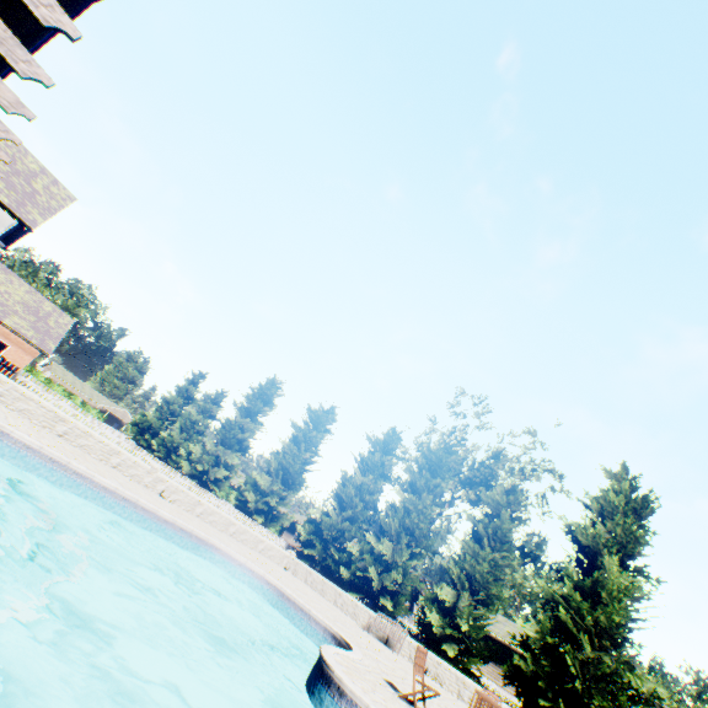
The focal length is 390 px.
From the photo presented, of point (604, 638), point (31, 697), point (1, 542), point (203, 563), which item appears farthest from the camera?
point (604, 638)

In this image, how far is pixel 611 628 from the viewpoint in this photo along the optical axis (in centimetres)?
1682

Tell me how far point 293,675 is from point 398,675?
134 inches

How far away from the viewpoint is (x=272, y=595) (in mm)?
14917

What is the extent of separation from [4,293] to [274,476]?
3099 cm

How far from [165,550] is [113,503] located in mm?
2706

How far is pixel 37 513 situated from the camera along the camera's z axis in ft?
37.6

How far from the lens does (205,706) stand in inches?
377

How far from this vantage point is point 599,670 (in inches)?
614

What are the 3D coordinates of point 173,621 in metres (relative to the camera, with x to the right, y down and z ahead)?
(-6.06, 9.04, 13.48)

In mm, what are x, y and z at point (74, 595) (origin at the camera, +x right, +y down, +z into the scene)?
(-7523, 6523, 10879)

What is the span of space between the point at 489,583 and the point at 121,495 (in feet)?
59.4

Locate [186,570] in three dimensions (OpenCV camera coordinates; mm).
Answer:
(-6154, 8002, 14702)

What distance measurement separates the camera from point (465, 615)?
19490mm

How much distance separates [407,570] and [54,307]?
4339 cm

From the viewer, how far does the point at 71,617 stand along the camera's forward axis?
9.72 metres

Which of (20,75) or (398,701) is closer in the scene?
(20,75)

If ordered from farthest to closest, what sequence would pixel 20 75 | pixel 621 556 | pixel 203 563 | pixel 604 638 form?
pixel 621 556 > pixel 604 638 > pixel 203 563 > pixel 20 75

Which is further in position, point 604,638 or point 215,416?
point 215,416

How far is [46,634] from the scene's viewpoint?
27.7 ft

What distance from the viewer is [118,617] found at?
11235 mm

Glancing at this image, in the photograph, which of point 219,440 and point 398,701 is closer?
point 398,701

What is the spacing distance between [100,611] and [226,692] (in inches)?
162
